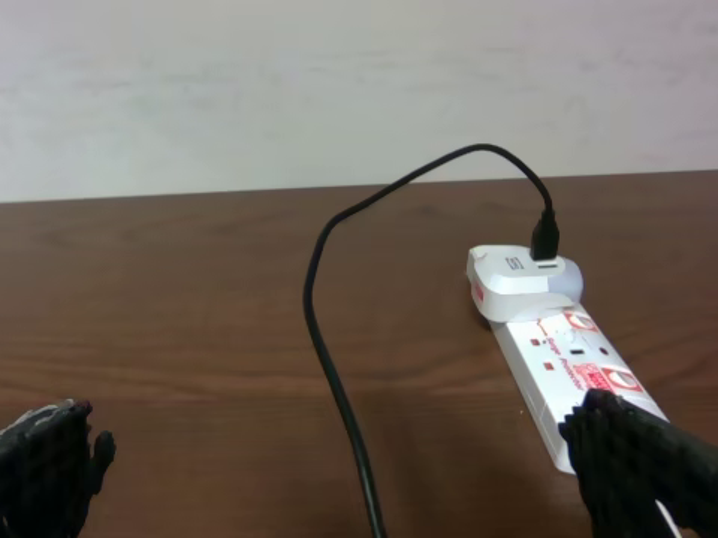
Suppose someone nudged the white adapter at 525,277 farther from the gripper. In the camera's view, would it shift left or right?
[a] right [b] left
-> [a] right
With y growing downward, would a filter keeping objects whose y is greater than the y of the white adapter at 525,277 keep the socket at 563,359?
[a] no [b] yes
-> [b] yes
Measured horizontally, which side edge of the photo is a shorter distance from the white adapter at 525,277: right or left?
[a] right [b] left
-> [a] right
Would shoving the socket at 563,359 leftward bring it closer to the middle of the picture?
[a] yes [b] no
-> [a] yes
